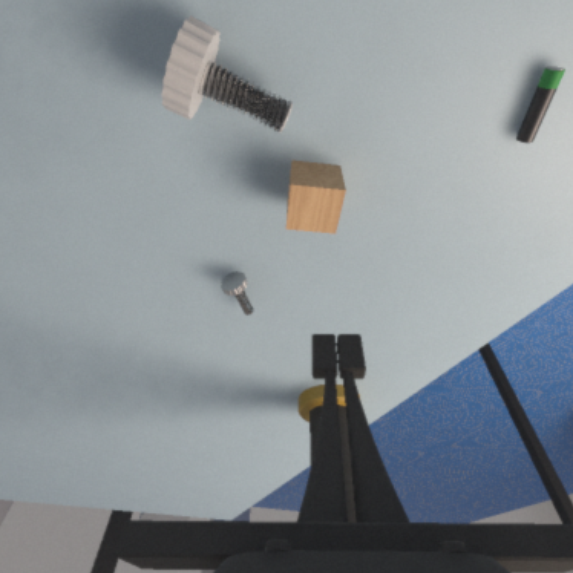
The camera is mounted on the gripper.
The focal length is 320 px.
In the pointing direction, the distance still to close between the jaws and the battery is 13.9 cm.
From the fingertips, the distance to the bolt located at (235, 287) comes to 18.2 cm.
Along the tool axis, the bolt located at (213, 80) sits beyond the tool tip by 11.4 cm.
